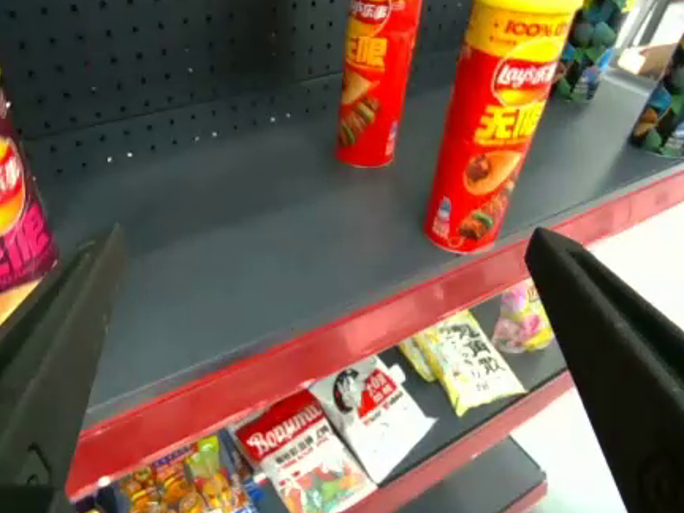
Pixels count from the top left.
Q: the point at <32, 268> vs the point at <554, 276>, which is further away
A. the point at <554, 276>
B. the point at <32, 268>
A: B
Q: is the point at <72, 176> behind the point at <673, 288> depth-wise
A. Yes
B. No
A: B
Q: What's the camera-distance offset of the point at <680, 266> beyond the point at <578, 111>?
A. 132.0 centimetres
B. 85.7 centimetres
A: A
Q: The point at <86, 288> is how far from the camera?
A. 10.1 centimetres
B. 6.0 centimetres
C. 3.5 centimetres
D. 17.2 centimetres
A: A
Q: Tell me the distance between the point at <554, 276> and the point at <86, 288>.
A. 10.0 centimetres
B. 20.3 centimetres
C. 5.0 centimetres
D. 41.0 centimetres
A: A
